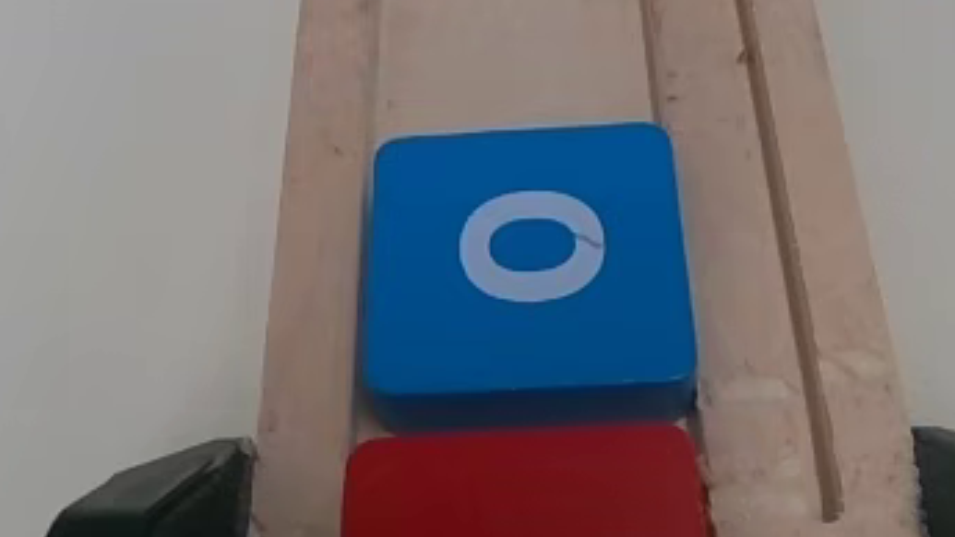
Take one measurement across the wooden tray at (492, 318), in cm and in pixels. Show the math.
Actual size ~ 6.2 cm
Edge pixels: (272, 318), (884, 318)
Size in pixels = 884 - 272 = 612 px
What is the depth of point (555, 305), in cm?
10.1
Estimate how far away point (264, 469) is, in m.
0.104
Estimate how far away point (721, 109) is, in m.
0.122
